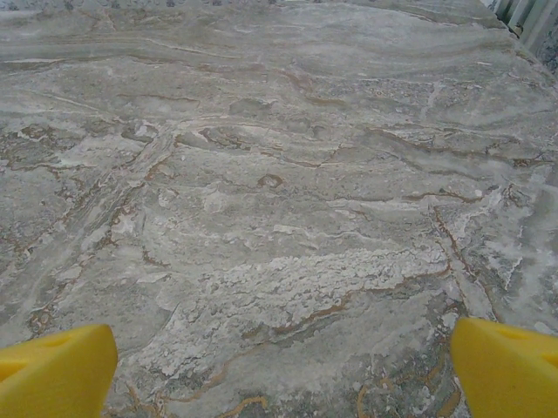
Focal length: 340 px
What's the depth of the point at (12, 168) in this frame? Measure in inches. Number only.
8.6
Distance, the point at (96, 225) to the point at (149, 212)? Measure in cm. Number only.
3.0
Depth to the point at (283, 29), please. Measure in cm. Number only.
33.4
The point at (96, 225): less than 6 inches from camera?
no
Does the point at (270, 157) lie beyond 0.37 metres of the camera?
no
